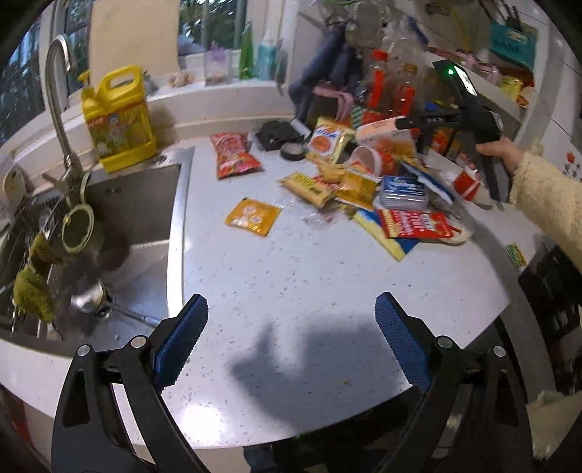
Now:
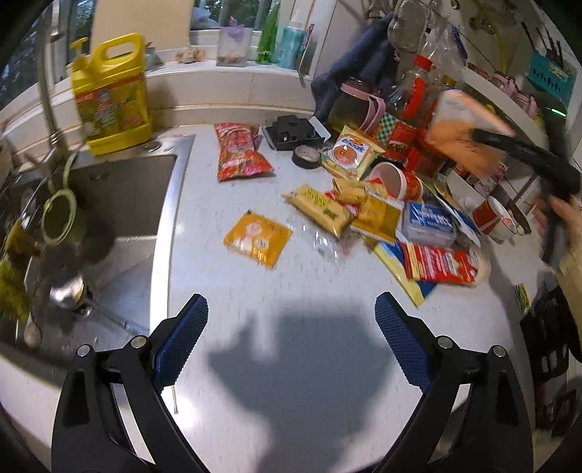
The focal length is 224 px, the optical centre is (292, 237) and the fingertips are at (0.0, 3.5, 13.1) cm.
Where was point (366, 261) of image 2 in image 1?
[346, 225]
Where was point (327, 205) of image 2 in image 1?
[313, 185]
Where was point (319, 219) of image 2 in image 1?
[306, 195]
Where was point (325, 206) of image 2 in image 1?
[311, 186]
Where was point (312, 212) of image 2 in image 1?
[300, 191]
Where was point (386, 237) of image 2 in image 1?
[363, 205]
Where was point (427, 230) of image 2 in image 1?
[401, 196]
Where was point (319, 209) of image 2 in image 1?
[306, 188]
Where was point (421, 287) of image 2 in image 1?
[400, 244]
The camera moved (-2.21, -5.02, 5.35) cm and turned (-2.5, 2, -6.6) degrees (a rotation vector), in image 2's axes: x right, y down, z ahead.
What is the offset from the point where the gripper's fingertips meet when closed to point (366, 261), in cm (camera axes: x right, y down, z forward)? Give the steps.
Same point in image 1: (346, 225)
Lens distortion: small
Without the rotation = (346, 225) rotated by (2.5, -2, 6.6) degrees = (340, 221)
Parallax in y = 221 - 261 = -40 px
Pixels from centre = 221 - 237 = -16 px
Depth = (focal length * move down - pixels from centre * move ahead) / parallax = (224 * (-5.02) - (-16) * 5.35) / (-40) = (-1124.48 - (-85.6)) / (-40) = -1038.88 / (-40) = 26.0 cm
Right of the camera ≈ 9.0 cm
Down from the camera ≈ 2.9 cm
Offset = (right, down, depth) - fingertips = (9.0, 2.9, 26.0) - (0.0, 3.5, 13.1) = (9.0, -0.6, 12.9) cm
Between the fingers? no
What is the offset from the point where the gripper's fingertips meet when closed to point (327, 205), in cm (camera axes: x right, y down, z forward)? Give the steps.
Same point in image 1: (313, 185)
Lens distortion: small
Without the rotation = (313, 185) rotated by (2.5, -2, 6.6) degrees = (312, 177)
Parallax in y = 177 - 205 = -28 px
Pixels from centre = 177 - 237 = -60 px
Depth = (focal length * move down - pixels from centre * move ahead) / parallax = (224 * (-5.02) - (-60) * 5.35) / (-28) = (-1124.48 - (-321)) / (-28) = -803.48 / (-28) = 28.7 cm
Right of the camera ≈ 4.6 cm
Down from the camera ≈ -4.1 cm
Offset = (right, down, depth) - fingertips = (4.6, -4.1, 28.7) - (0.0, 3.5, 13.1) = (4.6, -7.6, 15.6) cm
Between the fingers? no
